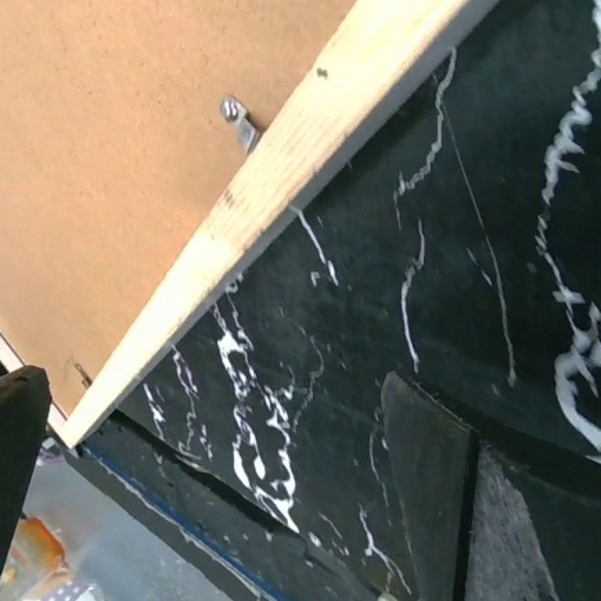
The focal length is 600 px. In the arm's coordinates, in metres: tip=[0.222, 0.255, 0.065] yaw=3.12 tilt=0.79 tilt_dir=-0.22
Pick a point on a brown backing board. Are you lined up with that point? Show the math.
Brown backing board: at (20, 90)
Going straight down, the gripper lands at: (339, 285)
Gap right in the image: about -0.152 m
Gap up in the image: about 0.019 m
Image right, in the arm's axes = (cos(yaw), sin(yaw)) = (cos(3.12), sin(3.12)) = (-1.000, 0.022)
Image up, in the arm's axes = (-sin(yaw), cos(yaw)) = (-0.022, -1.000)
Move = gap right * image right + gap up * image up = -0.152 * (-1.000, 0.022) + 0.019 * (-0.022, -1.000) = (0.152, -0.022) m
New position = tip + move = (0.222, 0.255) + (0.152, -0.022) = (0.374, 0.233) m
Distance to move = sqrt(0.152^2 + (-0.022)^2) = 0.154 m
Lined up (within 0.02 m)? 0.154 >= 0.02, so no
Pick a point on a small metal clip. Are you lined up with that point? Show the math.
Small metal clip: at (236, 114)
Going straight down, the gripper lands at: (339, 285)
Gap right in the image: about -0.037 m
Gap up in the image: about 0.043 m
Image right, in the arm's axes = (cos(yaw), sin(yaw)) = (cos(3.12), sin(3.12)) = (-1.000, 0.022)
Image up, in the arm's axes = (-sin(yaw), cos(yaw)) = (-0.022, -1.000)
Move = gap right * image right + gap up * image up = -0.037 * (-1.000, 0.022) + 0.043 * (-0.022, -1.000) = (0.036, -0.044) m
New position = tip + move = (0.222, 0.255) + (0.036, -0.044) = (0.258, 0.211) m
Distance to move = sqrt(0.036^2 + (-0.044)^2) = 0.057 m
Lined up (within 0.02 m)? 0.057 >= 0.02, so no
